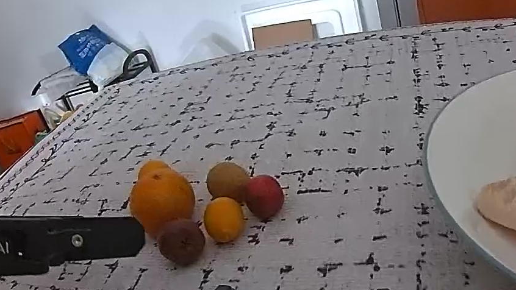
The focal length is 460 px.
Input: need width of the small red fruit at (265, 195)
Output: ~24 mm
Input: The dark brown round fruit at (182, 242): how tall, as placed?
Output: ~20 mm
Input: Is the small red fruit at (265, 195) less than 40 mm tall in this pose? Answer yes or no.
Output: yes
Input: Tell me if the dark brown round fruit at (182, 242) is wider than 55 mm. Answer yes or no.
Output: no
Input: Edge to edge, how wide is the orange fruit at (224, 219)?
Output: ~23 mm
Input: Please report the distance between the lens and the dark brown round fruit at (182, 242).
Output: ~238 mm
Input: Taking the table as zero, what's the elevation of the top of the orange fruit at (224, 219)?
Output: ~18 mm
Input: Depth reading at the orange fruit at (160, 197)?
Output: ~258 mm
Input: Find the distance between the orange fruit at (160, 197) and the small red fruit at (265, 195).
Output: ~63 mm
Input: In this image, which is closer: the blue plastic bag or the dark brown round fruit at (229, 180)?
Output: the dark brown round fruit
